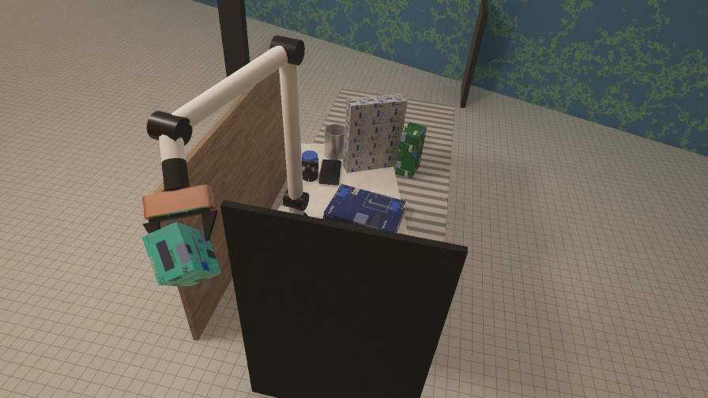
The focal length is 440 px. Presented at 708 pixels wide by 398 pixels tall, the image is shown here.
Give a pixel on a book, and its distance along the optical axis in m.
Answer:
(365, 209), 1.473 m

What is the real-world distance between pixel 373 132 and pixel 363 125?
0.051 meters

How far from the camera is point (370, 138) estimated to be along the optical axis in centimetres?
160.4

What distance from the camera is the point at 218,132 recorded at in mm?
1617

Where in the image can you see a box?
[373,132]

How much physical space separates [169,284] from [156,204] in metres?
0.159

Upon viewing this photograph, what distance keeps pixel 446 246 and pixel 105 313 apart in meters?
1.545

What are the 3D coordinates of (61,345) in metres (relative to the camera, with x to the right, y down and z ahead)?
(-1.133, 0.567, 1.721)

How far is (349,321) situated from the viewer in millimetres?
1233

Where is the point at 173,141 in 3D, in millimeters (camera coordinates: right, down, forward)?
(-350, -111, 863)

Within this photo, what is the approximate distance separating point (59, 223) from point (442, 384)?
1976mm

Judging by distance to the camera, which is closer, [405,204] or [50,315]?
[405,204]

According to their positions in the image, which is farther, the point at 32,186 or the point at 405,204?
the point at 32,186

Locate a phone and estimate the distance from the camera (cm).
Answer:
[329,173], 165.2 cm

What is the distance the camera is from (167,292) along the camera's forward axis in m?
1.943

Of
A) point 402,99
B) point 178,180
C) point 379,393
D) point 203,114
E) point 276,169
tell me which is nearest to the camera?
point 178,180

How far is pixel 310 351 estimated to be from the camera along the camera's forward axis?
1374 mm

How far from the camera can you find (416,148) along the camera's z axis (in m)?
1.584

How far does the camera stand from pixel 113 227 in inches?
87.65

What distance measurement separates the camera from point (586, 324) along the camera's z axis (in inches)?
76.81
